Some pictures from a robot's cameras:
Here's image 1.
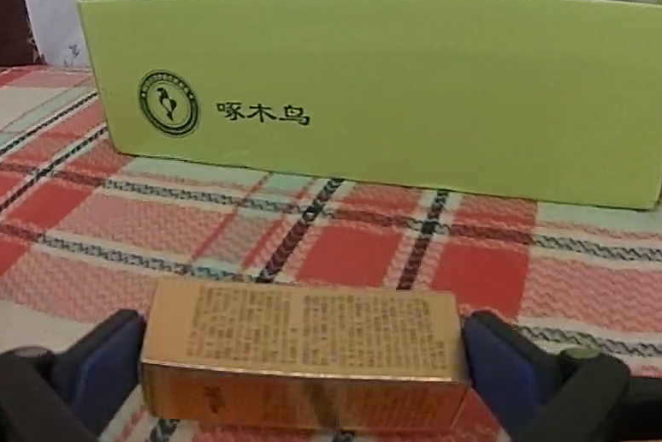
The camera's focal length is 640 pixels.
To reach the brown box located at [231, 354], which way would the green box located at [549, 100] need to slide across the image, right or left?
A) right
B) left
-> B
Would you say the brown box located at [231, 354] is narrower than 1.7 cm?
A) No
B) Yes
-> A
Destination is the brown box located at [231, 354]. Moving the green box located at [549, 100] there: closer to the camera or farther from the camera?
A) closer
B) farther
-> A
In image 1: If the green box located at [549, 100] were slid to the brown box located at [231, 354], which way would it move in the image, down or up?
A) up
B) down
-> B
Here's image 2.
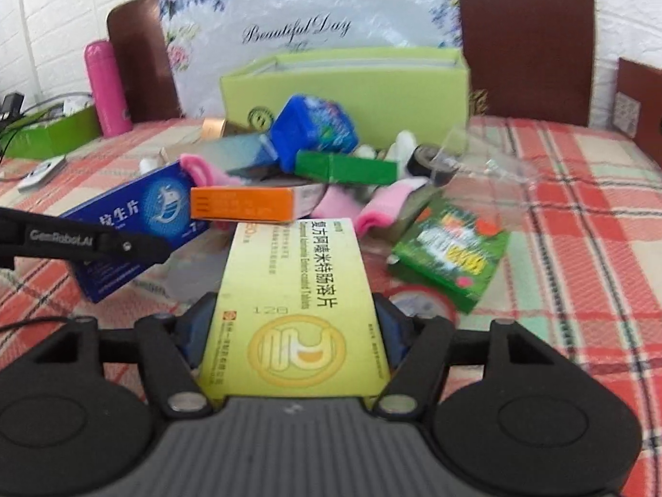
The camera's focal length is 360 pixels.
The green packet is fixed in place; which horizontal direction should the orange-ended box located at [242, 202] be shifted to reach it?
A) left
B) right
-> B
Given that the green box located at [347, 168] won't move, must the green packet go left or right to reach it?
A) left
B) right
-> A
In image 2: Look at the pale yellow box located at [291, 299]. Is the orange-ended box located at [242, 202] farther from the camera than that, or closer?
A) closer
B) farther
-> B
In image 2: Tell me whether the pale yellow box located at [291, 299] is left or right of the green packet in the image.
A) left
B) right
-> A
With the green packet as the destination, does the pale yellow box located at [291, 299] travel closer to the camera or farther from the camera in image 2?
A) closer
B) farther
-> B
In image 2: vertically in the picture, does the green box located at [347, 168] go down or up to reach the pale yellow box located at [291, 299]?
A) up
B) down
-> B
